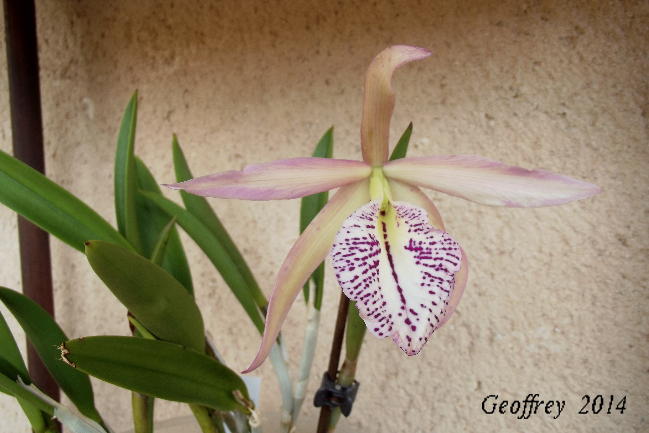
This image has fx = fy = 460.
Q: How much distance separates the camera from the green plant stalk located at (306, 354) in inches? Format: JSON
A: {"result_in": 8.0}
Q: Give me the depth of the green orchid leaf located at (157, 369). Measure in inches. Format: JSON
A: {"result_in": 5.7}
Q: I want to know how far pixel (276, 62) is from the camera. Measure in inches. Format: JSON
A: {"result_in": 11.2}
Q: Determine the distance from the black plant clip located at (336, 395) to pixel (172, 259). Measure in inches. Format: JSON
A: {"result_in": 3.5}
